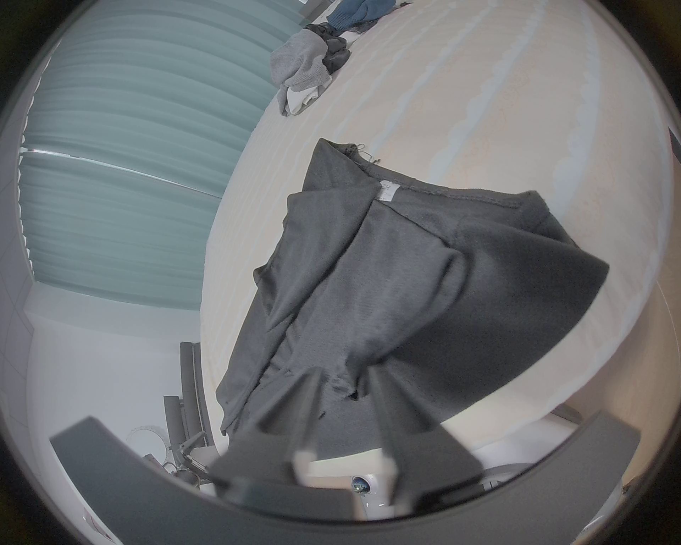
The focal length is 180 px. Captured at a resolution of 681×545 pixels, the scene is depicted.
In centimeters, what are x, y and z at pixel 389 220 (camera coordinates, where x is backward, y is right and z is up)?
(-11.5, 3.2, 3.4)

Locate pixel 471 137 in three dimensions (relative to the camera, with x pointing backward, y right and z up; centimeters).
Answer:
(-8.9, 8.8, 9.0)

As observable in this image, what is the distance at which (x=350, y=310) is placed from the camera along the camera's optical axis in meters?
0.124

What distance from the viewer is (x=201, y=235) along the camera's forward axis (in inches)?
58.89

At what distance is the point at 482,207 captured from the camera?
81 millimetres

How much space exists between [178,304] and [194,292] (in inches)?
13.81

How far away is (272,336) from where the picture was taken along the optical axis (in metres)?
0.191

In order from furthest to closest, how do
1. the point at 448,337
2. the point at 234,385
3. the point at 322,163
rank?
the point at 234,385
the point at 322,163
the point at 448,337

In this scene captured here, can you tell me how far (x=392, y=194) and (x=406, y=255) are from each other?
0.177ft

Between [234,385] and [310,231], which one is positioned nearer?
[310,231]

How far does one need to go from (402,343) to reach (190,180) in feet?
5.863

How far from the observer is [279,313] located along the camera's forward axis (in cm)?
18.1

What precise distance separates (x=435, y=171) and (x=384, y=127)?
0.276ft

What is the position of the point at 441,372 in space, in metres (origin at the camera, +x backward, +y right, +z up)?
(-0.081, 0.052, -0.051)

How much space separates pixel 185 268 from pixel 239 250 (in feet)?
6.289

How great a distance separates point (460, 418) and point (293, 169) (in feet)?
1.122

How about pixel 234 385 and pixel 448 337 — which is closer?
pixel 448 337

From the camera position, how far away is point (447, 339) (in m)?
0.083

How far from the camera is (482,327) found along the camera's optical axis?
7.1 cm

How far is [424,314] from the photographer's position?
89mm

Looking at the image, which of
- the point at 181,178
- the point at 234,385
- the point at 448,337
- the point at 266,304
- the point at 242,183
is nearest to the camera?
the point at 448,337

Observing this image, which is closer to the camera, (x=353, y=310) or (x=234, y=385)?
(x=353, y=310)

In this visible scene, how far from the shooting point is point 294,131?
0.311m
